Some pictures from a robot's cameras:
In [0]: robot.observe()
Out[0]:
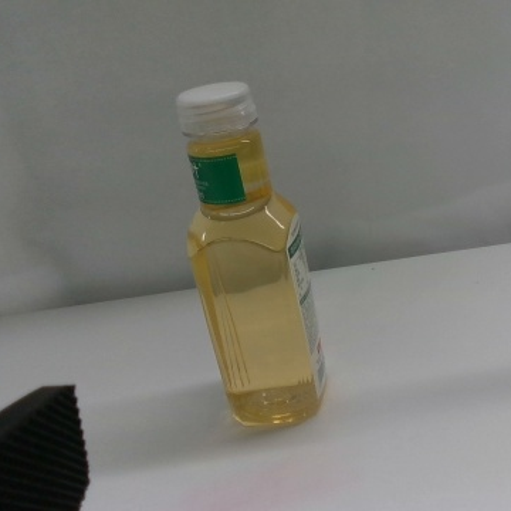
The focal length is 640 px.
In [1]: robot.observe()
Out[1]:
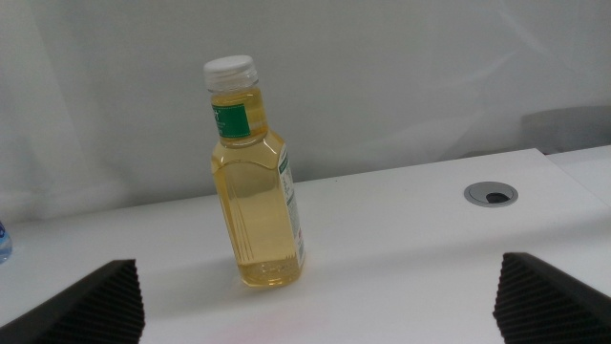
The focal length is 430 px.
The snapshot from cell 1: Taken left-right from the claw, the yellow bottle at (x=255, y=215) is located 4.7 centimeters left.
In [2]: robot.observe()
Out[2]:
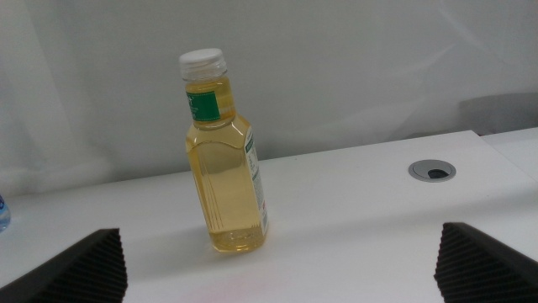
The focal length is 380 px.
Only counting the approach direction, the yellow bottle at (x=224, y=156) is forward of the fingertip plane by 21.5 centimeters.
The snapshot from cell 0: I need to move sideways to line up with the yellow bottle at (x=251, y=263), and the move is 4.6 centimeters left.
